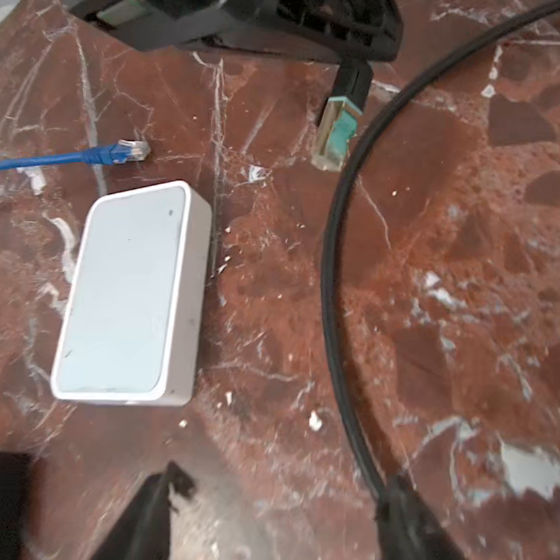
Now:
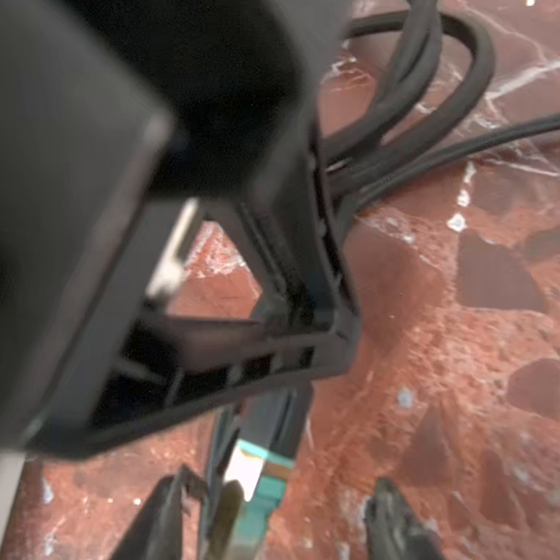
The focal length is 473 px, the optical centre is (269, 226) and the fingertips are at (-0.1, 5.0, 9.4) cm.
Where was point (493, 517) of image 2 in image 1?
[513, 270]
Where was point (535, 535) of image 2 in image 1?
[541, 275]
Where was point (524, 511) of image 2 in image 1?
[534, 263]
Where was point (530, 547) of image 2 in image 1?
[537, 282]
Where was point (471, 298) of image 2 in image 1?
[498, 140]
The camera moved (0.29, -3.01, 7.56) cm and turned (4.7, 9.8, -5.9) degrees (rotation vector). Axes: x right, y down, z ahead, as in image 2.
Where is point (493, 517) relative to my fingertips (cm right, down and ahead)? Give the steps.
In image 1: (513, 270)
Lens distortion: small
With the camera's turn undone = (513, 270) rotated by (-4.7, -9.8, 5.9) degrees = (413, 325)
Disparity in y = 325 - 517 = -192 px
Pixels from centre = 325 - 226 = 99 px
Depth = (focal length * move down - pixels from centre * move ahead) / disparity = (473 * (-3.01) - 99 * 7.56) / (-192) = (-1423.73 - 748.44) / (-192) = -2172.17 / (-192) = 11.3 cm
Right of the camera: about 5.4 cm
Down from the camera: about 6.5 cm
Offset = (right, down, depth) - fingertips = (5.4, 6.5, 11.3) - (-0.1, 5.0, 9.4) = (5.5, 1.5, 1.9) cm
Would closing now pinch that exact spot? no
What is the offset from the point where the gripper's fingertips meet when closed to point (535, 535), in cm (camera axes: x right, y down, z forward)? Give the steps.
In image 1: (541, 275)
Lens distortion: small
With the camera's turn undone = (541, 275) rotated by (-4.7, -9.8, 5.9) degrees = (437, 331)
Disparity in y = 331 - 535 = -204 px
Pixels from centre = 331 - 226 = 105 px
Depth = (focal length * move down - pixels from centre * move ahead) / disparity = (473 * (-3.01) - 105 * 7.56) / (-204) = (-1423.73 - 793.8) / (-204) = -2217.53 / (-204) = 10.9 cm
Right of the camera: about 6.2 cm
Down from the camera: about 6.7 cm
Offset = (right, down, depth) - fingertips = (6.2, 6.7, 10.9) - (-0.1, 5.0, 9.4) = (6.3, 1.7, 1.5) cm
Would closing now pinch that exact spot? no
